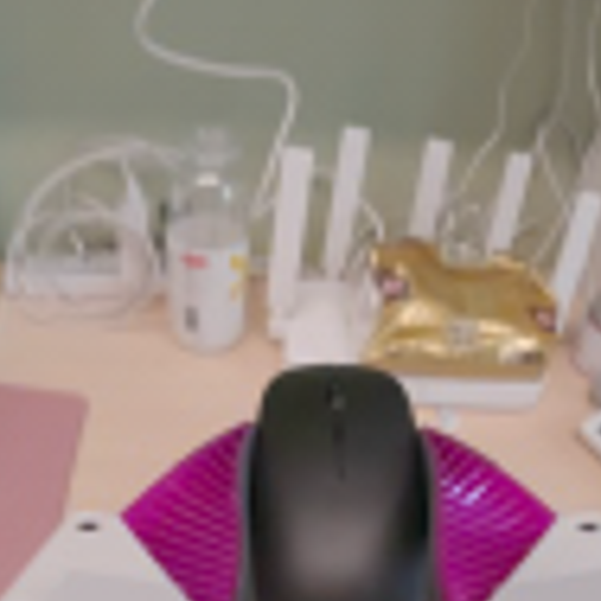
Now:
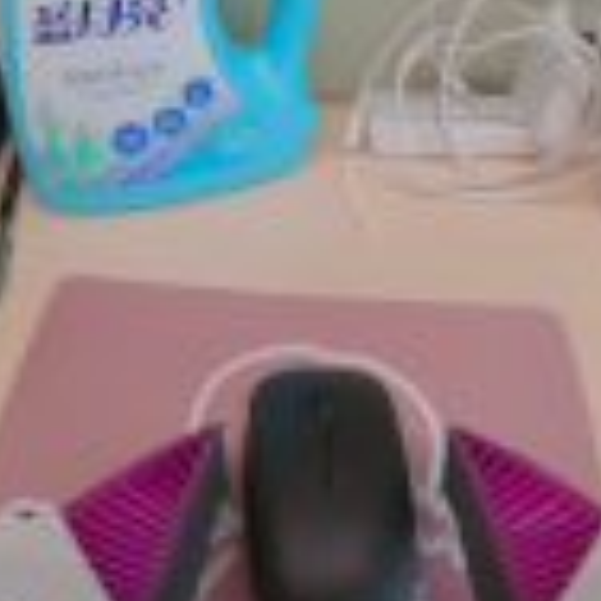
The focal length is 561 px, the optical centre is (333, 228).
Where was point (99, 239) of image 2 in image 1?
out of view
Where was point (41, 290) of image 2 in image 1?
out of view
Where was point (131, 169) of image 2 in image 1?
out of view
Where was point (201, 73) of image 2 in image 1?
out of view
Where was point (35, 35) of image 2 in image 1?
out of view
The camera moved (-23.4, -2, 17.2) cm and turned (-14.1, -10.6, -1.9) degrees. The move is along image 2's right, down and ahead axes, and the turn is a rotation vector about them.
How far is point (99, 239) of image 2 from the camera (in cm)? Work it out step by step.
Same point in image 1: out of view, so can't triangulate
Depth: about 29.1 cm
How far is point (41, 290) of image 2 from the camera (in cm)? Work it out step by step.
Same point in image 1: out of view, so can't triangulate
Depth: about 26.0 cm
